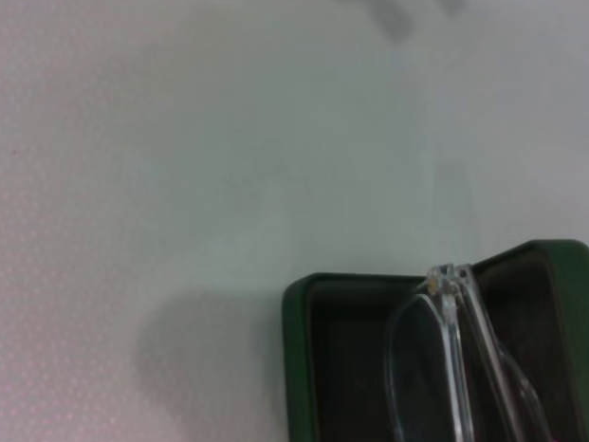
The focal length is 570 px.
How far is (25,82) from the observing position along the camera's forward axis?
0.653ft

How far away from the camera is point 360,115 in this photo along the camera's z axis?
273 millimetres

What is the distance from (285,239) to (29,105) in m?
0.104

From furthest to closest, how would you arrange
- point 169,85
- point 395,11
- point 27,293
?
point 395,11 → point 169,85 → point 27,293

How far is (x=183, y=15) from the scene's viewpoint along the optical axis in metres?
0.239

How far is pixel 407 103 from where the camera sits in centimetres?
28.9

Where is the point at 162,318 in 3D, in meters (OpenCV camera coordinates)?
(-0.045, 0.034, 0.199)

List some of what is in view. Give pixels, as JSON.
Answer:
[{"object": "dark green rectangular hard case", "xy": [300, 371]}]

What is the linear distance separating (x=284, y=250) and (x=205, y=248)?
33 mm

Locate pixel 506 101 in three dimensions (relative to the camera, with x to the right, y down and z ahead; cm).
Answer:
(12.1, -6.8, 32.9)

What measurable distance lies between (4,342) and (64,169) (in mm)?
59

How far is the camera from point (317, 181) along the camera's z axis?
249mm

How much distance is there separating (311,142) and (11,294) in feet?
0.437

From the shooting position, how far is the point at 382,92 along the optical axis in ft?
0.931

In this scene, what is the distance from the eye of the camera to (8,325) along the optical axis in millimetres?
176

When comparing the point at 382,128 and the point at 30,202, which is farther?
the point at 382,128

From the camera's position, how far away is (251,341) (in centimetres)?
21.4

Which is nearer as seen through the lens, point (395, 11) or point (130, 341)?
point (130, 341)
